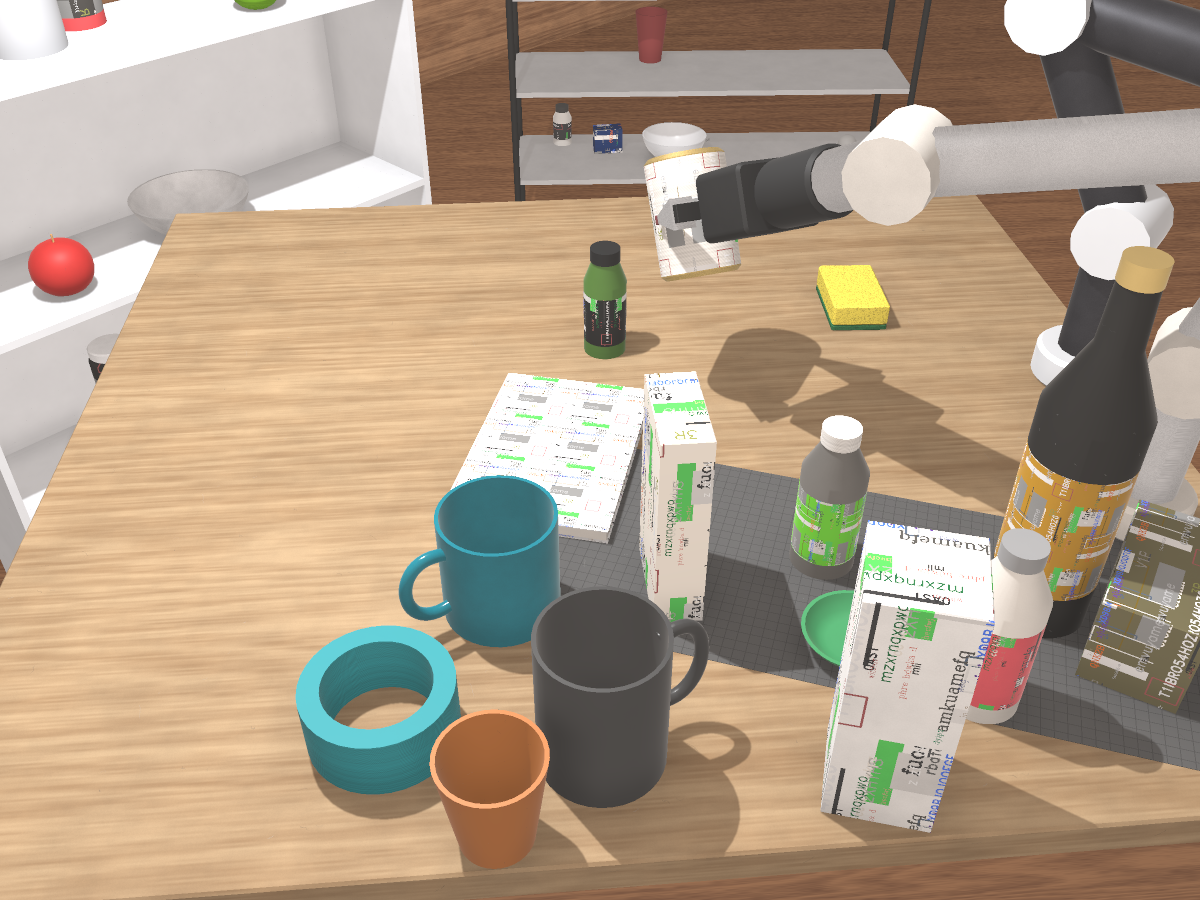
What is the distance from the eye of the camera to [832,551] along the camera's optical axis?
884mm

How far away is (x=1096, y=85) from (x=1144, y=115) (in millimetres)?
254

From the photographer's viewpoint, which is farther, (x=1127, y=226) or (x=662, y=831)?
(x=1127, y=226)

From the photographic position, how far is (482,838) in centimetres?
67.2

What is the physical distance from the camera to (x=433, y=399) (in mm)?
1101

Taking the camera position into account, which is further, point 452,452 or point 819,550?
point 452,452

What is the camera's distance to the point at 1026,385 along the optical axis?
1.121 metres

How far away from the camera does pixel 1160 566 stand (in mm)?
806

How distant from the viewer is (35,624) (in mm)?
864

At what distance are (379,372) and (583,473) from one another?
27.3 cm

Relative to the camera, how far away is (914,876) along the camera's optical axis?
55.07 inches

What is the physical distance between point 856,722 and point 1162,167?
41.4cm

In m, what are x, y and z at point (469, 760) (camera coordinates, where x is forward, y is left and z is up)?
(0.711, 0.082, -0.195)

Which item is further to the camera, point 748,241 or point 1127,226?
point 748,241

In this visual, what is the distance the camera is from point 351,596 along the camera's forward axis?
0.888 metres

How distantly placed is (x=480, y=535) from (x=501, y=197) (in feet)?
7.106

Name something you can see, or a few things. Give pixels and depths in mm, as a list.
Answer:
- bottle (1091,441): 744 mm
- cup (492,775): 725 mm

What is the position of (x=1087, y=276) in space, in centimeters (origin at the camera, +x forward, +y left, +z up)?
(105.5, -45.5, 16.2)
